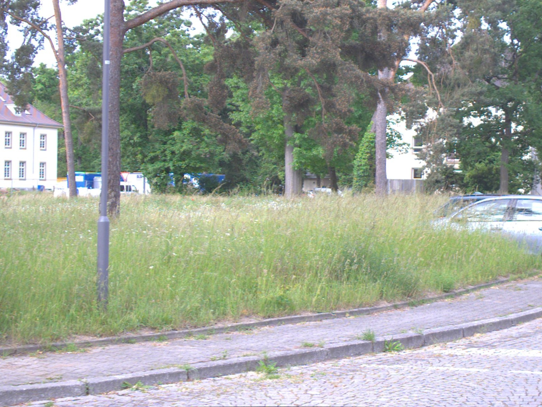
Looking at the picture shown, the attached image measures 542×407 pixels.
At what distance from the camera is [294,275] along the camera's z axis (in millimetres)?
13712

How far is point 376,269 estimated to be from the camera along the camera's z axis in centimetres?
1463

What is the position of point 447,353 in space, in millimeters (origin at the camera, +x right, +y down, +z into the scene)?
(1802, 1516, 11868)

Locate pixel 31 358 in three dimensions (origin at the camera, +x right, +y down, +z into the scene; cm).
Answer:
(-207, 132, 1002)

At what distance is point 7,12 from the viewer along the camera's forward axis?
74030 millimetres

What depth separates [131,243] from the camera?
45.5 feet

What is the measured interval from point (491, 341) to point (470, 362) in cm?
182

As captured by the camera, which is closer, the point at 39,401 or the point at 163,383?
the point at 39,401

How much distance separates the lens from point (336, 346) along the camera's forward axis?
11.1 meters

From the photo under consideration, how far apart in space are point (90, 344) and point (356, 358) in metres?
2.53

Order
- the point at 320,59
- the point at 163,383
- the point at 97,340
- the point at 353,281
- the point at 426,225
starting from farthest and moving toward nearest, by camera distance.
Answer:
1. the point at 320,59
2. the point at 426,225
3. the point at 353,281
4. the point at 97,340
5. the point at 163,383

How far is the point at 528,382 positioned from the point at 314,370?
1995 mm

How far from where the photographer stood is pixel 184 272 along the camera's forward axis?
40.0ft

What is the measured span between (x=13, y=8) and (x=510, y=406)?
228 ft

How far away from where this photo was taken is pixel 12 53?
242ft

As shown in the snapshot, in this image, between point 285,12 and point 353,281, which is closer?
point 353,281

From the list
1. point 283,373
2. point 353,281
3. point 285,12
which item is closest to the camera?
point 283,373

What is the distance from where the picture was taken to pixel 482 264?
17.5m

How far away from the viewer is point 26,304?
10.7 m

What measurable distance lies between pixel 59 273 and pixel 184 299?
1.34m

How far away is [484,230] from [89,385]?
11840mm

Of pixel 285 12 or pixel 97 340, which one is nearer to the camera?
pixel 97 340

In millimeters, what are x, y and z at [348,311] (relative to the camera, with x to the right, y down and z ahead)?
(899, 1240, 13409)
